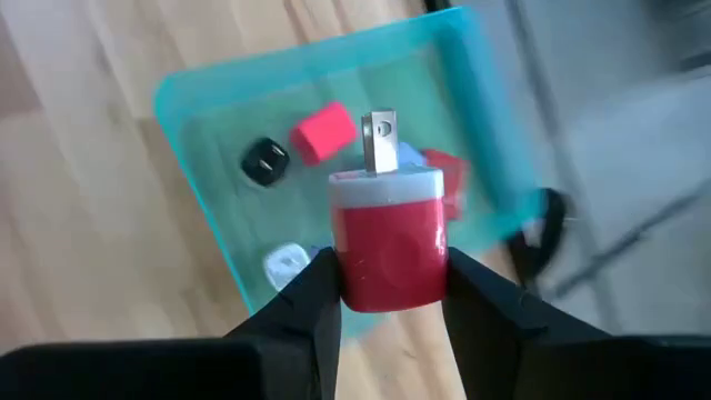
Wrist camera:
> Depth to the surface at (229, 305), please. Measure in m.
The surface at (229, 305) sits about 0.259 m away.
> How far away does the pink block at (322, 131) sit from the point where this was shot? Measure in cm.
I'd say 26.0 cm.
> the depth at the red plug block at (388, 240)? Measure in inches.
It's 3.5 in away.
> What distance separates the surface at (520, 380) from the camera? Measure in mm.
I'd say 61 mm.
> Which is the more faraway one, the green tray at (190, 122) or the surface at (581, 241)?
It's the surface at (581, 241).
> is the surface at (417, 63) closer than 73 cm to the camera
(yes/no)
Yes.
